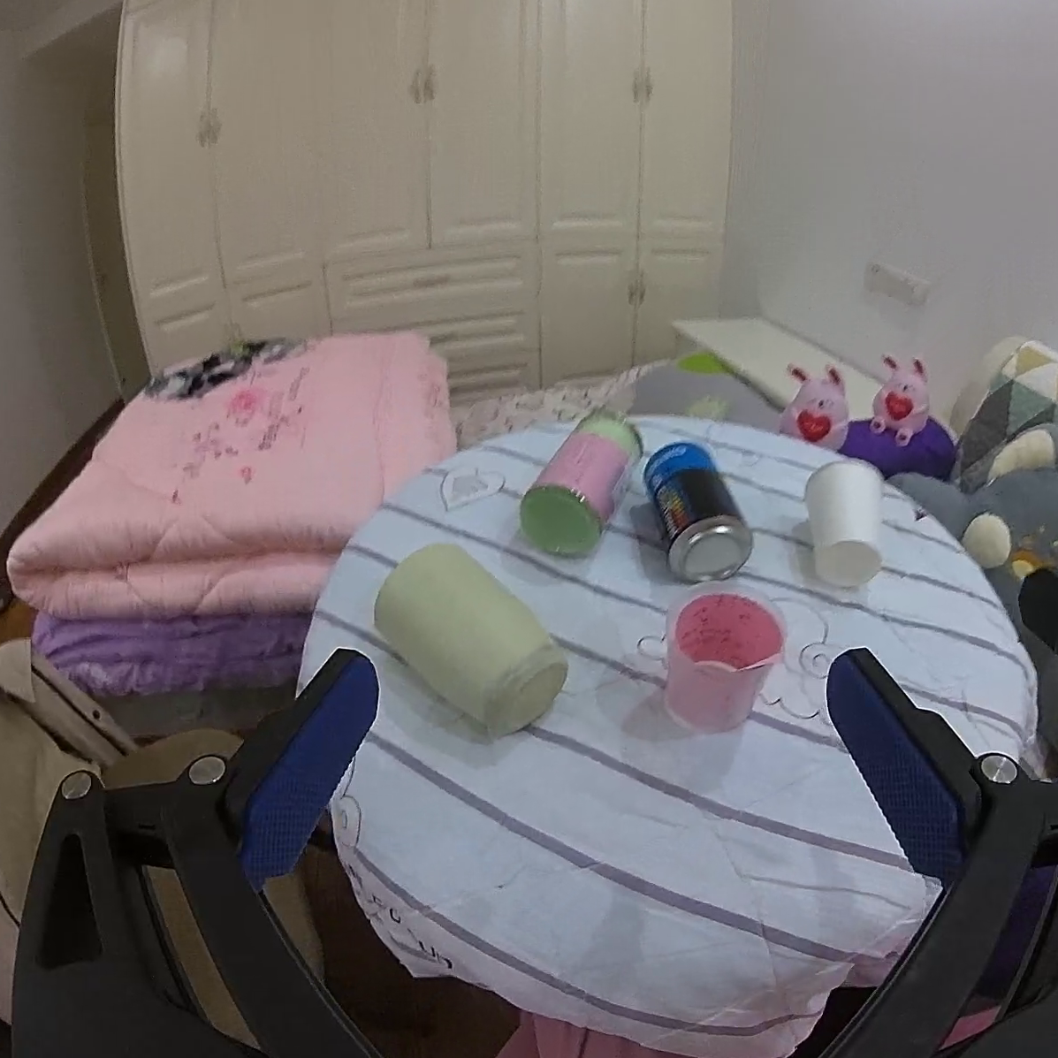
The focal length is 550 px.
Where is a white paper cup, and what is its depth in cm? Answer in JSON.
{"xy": [845, 521], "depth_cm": 38.4}
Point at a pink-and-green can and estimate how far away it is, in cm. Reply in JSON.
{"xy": [579, 485], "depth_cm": 40.5}
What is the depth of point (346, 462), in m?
0.883
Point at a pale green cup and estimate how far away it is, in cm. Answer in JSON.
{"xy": [469, 649], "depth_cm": 27.6}
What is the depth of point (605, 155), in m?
1.746
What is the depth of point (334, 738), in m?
0.086
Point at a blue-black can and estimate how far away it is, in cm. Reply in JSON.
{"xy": [694, 517], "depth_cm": 38.3}
